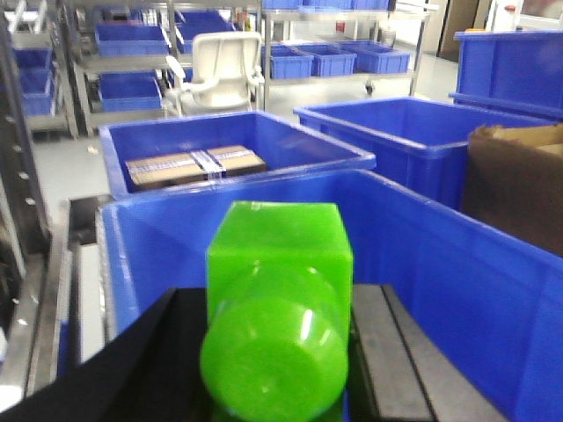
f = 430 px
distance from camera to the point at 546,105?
Close to 99.9 cm.

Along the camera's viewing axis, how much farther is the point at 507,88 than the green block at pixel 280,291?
It's 99.9 cm farther away.

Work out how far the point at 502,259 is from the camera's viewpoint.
About 38.1 cm.

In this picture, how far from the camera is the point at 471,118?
It's roughly 93.3 cm from the lens.

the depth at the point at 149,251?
That's 49.1 cm.

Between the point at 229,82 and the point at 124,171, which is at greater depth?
The point at 229,82 is further away.

